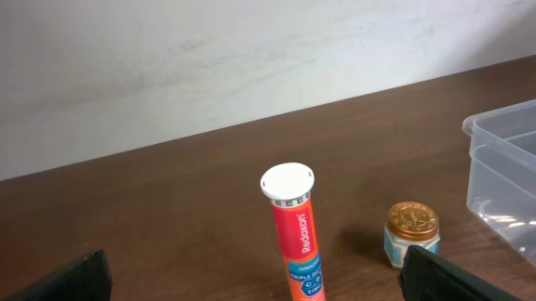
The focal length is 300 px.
How distant is the white cap @ (288, 179) from the gripper fingertips? -> 3.6 inches
How far are the gripper fingertips from the small gold-lidded jar @ (411, 229)? -> 7.5 inches
Sideways distance, fingertips to the container @ (511, 198)? -> 8.5 inches to the right
What is the forward (approach-axis) distance from the jaw tips to the container @ (511, 198)? -> 5.6 inches
